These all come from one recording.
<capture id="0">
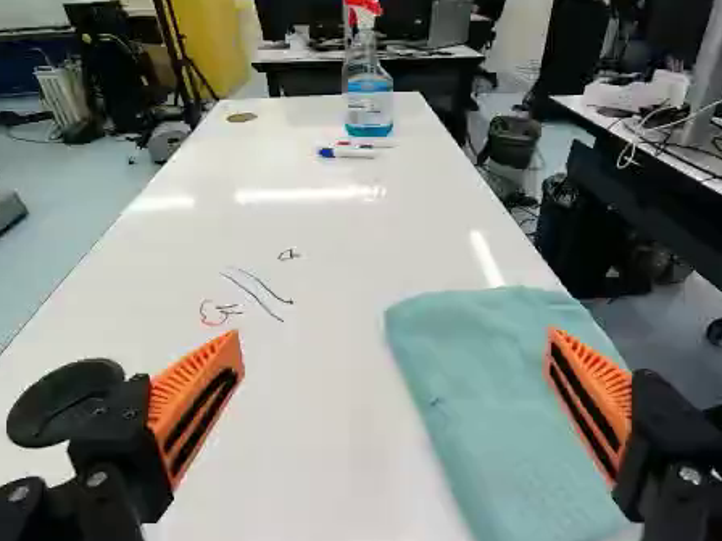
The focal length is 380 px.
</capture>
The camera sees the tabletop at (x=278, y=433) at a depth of 32.1 cm.
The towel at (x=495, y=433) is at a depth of 29.0 cm.
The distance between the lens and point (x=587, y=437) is 13.9 cm.
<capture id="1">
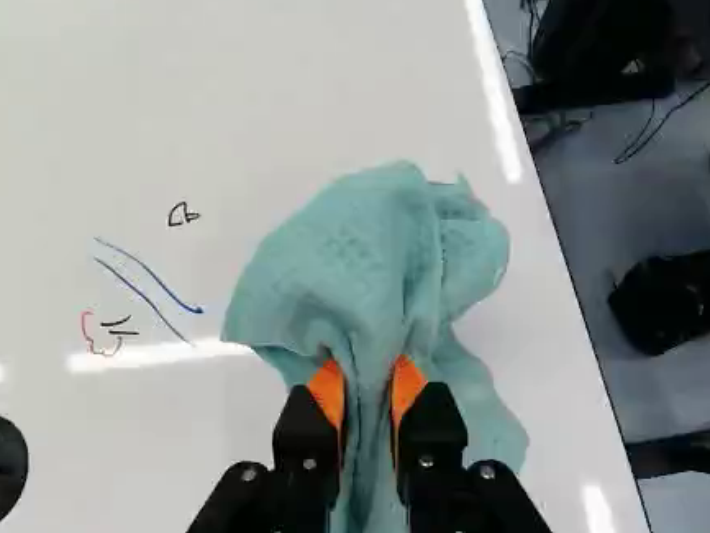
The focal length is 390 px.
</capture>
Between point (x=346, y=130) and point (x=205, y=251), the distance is 17.7 cm.
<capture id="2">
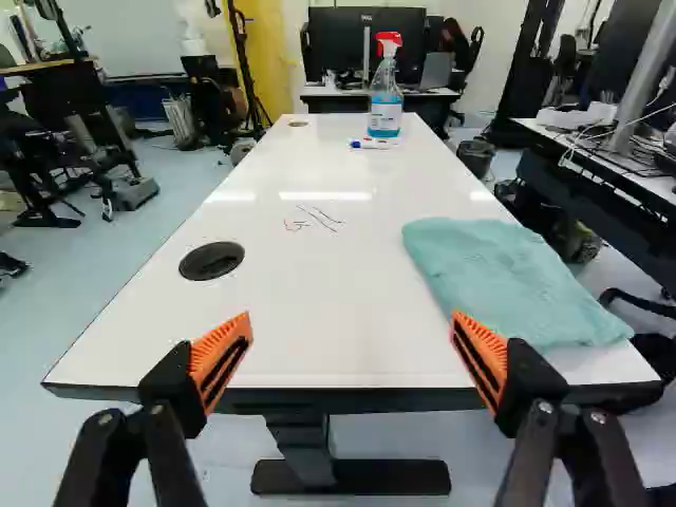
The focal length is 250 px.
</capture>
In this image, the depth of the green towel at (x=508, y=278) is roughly 30.3 cm.
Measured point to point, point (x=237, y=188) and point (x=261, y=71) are 373.9 cm apart.
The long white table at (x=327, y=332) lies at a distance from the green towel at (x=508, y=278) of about 22.5 cm.
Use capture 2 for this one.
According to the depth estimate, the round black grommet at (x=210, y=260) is 36.6 cm from the camera.
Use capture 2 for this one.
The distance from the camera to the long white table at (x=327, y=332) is 27.2 cm.
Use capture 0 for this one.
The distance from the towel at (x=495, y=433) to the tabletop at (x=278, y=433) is 17.1 cm.
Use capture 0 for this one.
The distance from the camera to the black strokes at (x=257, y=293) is 46.2 cm.
